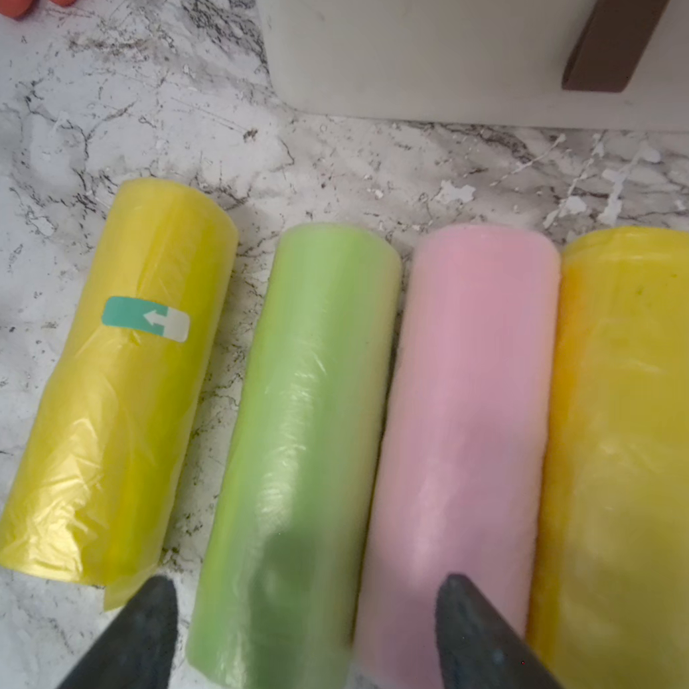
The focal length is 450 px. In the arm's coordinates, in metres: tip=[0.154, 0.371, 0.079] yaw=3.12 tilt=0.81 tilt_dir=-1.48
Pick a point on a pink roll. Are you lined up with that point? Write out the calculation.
Pink roll: at (464, 439)
Spot straight below the gripper: (308, 585)
Gap right in the picture ≈ 0.045 m
Gap up in the picture ≈ 0.036 m
Picture right, in the arm's axes = (cos(yaw), sin(yaw)) = (cos(3.12), sin(3.12)) = (-1.000, 0.022)
Picture up, in the arm's axes = (-sin(yaw), cos(yaw)) = (-0.022, -1.000)
Move = gap right × picture right + gap up × picture up = 0.045 × (-1.000, 0.022) + 0.036 × (-0.022, -1.000) = (-0.046, -0.035) m
New position = tip + move = (0.154, 0.371) + (-0.046, -0.035) = (0.108, 0.336) m
Length of the move = √((-0.046)² + (-0.035)²) = 0.058 m
Lined up (within 0.02 m)? 0.058 ≥ 0.02, so no
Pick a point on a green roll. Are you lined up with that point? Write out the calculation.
Green roll: at (270, 632)
Spot straight below the gripper: (308, 585)
Gap right in the picture ≈ -0.010 m
Gap up in the picture ≈ -0.011 m
Picture right, in the arm's axes = (cos(yaw), sin(yaw)) = (cos(3.12), sin(3.12)) = (-1.000, 0.022)
Picture up, in the arm's axes = (-sin(yaw), cos(yaw)) = (-0.022, -1.000)
Move = gap right × picture right + gap up × picture up = -0.010 × (-1.000, 0.022) + (-0.011) × (-0.022, -1.000) = (0.010, 0.011) m
New position = tip + move = (0.154, 0.371) + (0.010, 0.011) = (0.164, 0.382) m
Length of the move = √(0.010² + 0.011²) = 0.015 m
Lined up (within 0.02 m)? 0.015 < 0.02, so yes
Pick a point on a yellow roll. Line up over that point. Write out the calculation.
Yellow roll: at (84, 520)
Spot straight below the gripper: (308, 585)
Gap right in the picture ≈ -0.066 m
Gap up in the picture ≈ 0.015 m
Picture right, in the arm's axes = (cos(yaw), sin(yaw)) = (cos(3.12), sin(3.12)) = (-1.000, 0.022)
Picture up, in the arm's axes = (-sin(yaw), cos(yaw)) = (-0.022, -1.000)
Move = gap right × picture right + gap up × picture up = -0.066 × (-1.000, 0.022) + 0.015 × (-0.022, -1.000) = (0.066, -0.016) m
New position = tip + move = (0.154, 0.371) + (0.066, -0.016) = (0.220, 0.355) m
Length of the move = √(0.066² + (-0.016)²) = 0.068 m
Lined up before the move (within 0.02 m)? 0.068 ≥ 0.02, so no
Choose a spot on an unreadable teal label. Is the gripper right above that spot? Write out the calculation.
Unreadable teal label: at (128, 312)
Spot straight below the gripper: (308, 585)
Gap right in the picture ≈ -0.059 m
Gap up in the picture ≈ 0.075 m
Picture right, in the arm's axes = (cos(yaw), sin(yaw)) = (cos(3.12), sin(3.12)) = (-1.000, 0.022)
Picture up, in the arm's axes = (-sin(yaw), cos(yaw)) = (-0.022, -1.000)
Move = gap right × picture right + gap up × picture up = -0.059 × (-1.000, 0.022) + 0.075 × (-0.022, -1.000) = (0.057, -0.076) m
New position = tip + move = (0.154, 0.371) + (0.057, -0.076) = (0.211, 0.295) m
Length of the move = √(0.057² + (-0.076)²) = 0.095 m
Lined up (within 0.02 m)? 0.095 ≥ 0.02, so no
